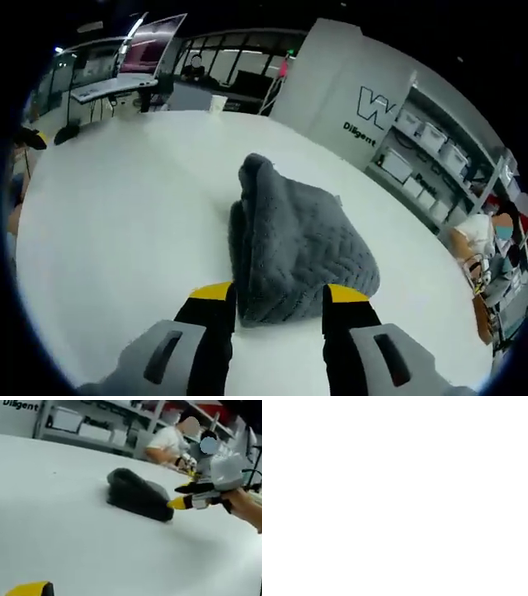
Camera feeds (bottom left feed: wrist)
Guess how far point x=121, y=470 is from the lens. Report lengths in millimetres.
477

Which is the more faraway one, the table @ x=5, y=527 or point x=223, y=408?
point x=223, y=408

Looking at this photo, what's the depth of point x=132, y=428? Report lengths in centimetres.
323

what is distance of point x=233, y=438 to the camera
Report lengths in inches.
173

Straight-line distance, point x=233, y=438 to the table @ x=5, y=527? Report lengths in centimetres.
526

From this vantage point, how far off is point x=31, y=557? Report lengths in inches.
9

